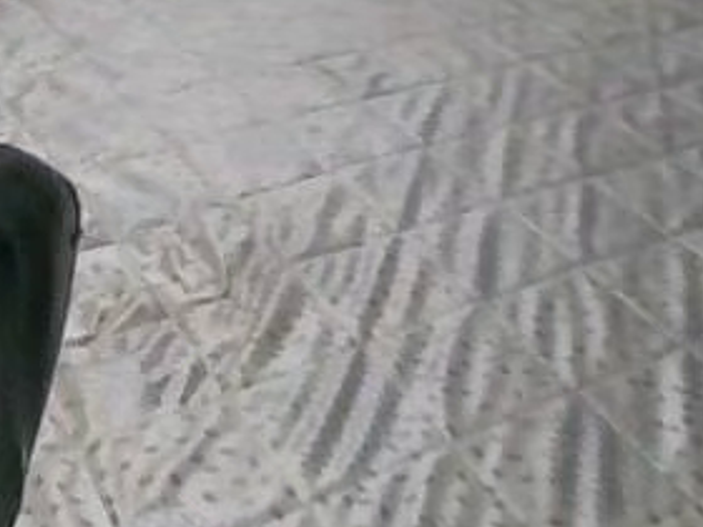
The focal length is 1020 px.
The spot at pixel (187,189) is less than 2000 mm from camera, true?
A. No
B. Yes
B
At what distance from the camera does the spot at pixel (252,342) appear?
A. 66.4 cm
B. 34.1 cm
A
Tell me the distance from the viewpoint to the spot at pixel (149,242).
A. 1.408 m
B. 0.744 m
B
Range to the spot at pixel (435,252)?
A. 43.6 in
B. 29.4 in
B
